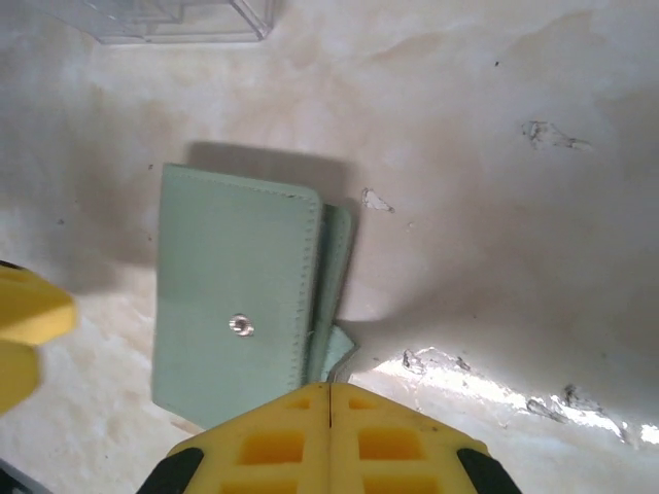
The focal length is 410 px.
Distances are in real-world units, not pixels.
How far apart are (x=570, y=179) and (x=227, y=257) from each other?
108 mm

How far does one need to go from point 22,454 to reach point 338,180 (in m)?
0.294

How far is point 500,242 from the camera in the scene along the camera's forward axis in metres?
0.116

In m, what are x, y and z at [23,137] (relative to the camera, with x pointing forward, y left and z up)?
(0.222, 0.170, 0.063)

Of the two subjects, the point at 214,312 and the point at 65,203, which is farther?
the point at 65,203

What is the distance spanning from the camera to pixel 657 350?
102 mm

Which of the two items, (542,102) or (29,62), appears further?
(29,62)

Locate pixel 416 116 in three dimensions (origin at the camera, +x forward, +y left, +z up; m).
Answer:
(0.122, -0.026, 0.041)

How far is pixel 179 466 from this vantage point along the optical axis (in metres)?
0.059

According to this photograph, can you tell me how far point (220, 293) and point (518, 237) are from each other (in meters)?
0.100

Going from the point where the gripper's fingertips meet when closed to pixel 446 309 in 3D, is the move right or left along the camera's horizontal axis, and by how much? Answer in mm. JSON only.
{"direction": "right", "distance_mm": 35}

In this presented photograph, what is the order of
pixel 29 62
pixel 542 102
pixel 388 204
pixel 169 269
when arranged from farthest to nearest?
pixel 29 62
pixel 169 269
pixel 388 204
pixel 542 102

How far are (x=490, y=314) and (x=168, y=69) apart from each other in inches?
6.11

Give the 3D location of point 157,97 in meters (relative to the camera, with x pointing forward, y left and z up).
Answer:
(0.171, 0.074, 0.066)

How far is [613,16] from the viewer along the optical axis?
3.84 inches

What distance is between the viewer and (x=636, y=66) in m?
0.097

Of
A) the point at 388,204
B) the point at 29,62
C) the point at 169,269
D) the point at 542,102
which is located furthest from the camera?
the point at 29,62

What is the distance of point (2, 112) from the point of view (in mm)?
229

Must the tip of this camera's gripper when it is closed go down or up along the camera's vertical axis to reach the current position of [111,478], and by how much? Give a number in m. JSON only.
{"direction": "down", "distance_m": 0.091}

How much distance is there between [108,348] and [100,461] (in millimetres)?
72

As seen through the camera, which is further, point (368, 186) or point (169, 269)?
point (169, 269)

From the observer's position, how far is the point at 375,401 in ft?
0.263

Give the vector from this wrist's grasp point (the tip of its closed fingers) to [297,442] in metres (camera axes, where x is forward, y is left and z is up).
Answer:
(-0.023, 0.006, 0.002)

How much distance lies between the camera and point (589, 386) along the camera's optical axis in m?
0.110

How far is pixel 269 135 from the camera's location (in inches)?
5.80

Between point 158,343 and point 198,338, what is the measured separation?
2.6 cm

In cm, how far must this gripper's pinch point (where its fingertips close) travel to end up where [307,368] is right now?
4.8
